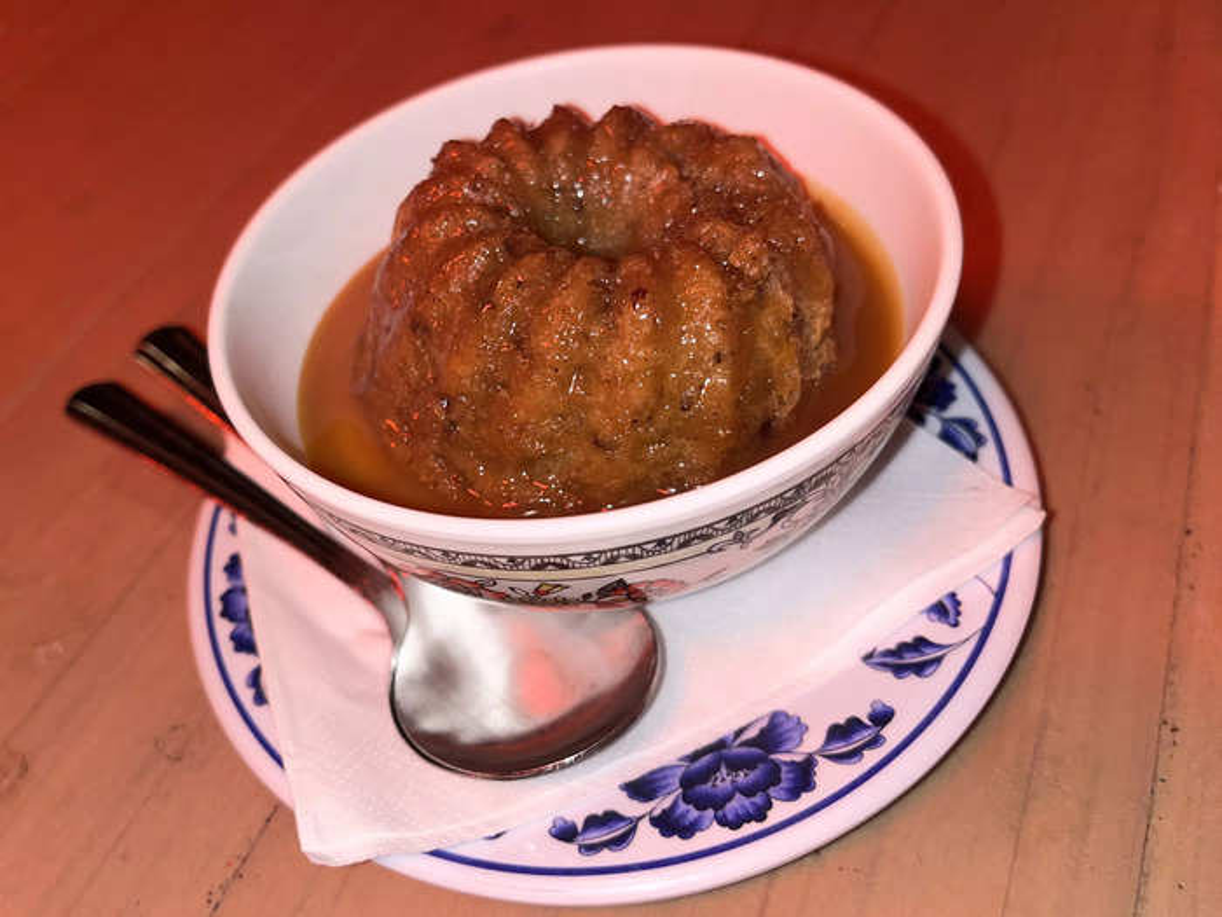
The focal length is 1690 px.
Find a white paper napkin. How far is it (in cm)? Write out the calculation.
Location: (702, 655)
Opposite edges: (283, 753), (1037, 523)
Size in pixels = sqrt((1037 - 283)^2 + (753 - 523)^2) = 788 px
Actual size ≈ 15.0 cm
Distance = focal length * actual size / size in pixels = 1690 * 15.0 / 788 = 32.2 cm
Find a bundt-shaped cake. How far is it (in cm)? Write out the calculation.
Location: (592, 313)
Opposite edges: (358, 390), (826, 236)
Size in pixels = sqrt((826 - 358)^2 + (390 - 236)^2) = 493 px
Actual size ≈ 9.1 cm
Distance = focal length * actual size / size in pixels = 1690 * 9.1 / 493 = 31.2 cm
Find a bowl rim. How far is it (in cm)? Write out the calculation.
Location: (653, 509)
Opposite edges: (229, 414), (957, 278)
Size in pixels = sqrt((957 - 229)^2 + (414 - 278)^2) = 741 px
Actual size ≈ 12.4 cm
Distance = focal length * actual size / size in pixels = 1690 * 12.4 / 741 = 28.3 cm
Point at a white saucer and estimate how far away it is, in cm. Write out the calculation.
Location: (838, 717)
Opposite edges: (287, 800), (1013, 647)
Size in pixels = sqrt((1013 - 287)^2 + (800 - 647)^2) = 742 px
Actual size ≈ 13.3 cm
Distance = focal length * actual size / size in pixels = 1690 * 13.3 / 742 = 30.3 cm
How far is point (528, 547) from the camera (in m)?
0.281
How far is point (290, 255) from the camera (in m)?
0.357
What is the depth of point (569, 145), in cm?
33.3
